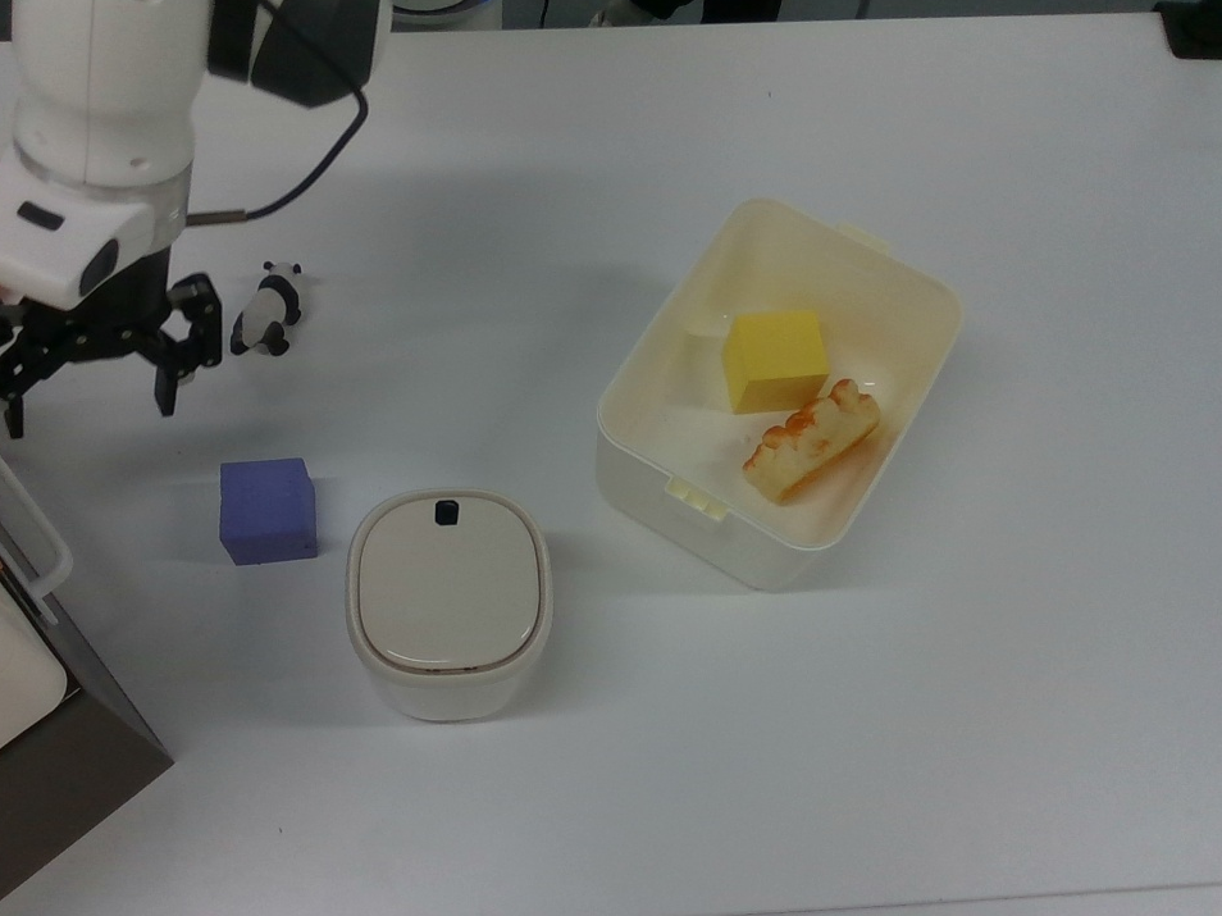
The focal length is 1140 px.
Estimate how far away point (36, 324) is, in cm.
64.3
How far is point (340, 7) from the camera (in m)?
0.577
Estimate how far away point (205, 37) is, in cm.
53.7
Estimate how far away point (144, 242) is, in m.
0.585
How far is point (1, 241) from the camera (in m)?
0.540
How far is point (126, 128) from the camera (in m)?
0.535
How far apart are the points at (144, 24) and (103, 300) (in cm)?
17.0
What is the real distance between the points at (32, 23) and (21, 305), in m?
0.193
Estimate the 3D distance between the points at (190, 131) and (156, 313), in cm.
13.7
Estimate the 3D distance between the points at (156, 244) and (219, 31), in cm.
11.3
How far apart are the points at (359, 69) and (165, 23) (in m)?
0.129
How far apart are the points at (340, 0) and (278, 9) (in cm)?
3.1
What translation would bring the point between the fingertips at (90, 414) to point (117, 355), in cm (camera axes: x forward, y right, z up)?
-4.6, 3.3, 3.4
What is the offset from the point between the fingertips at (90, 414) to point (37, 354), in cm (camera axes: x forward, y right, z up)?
-5.9, -0.9, 3.4
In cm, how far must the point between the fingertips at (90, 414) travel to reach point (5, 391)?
7.1
